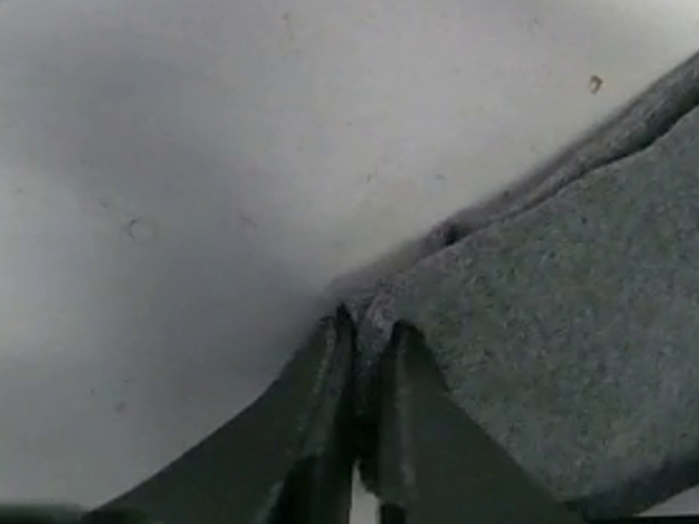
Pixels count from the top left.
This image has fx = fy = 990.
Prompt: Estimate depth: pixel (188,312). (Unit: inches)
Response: 5.6 inches

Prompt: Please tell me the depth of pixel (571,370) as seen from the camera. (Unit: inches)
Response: 6.8 inches

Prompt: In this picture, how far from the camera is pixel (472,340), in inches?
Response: 6.4 inches

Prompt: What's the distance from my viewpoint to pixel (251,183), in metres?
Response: 0.139 metres

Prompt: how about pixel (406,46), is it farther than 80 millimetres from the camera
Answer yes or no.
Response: Yes

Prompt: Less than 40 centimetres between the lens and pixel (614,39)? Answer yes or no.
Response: Yes

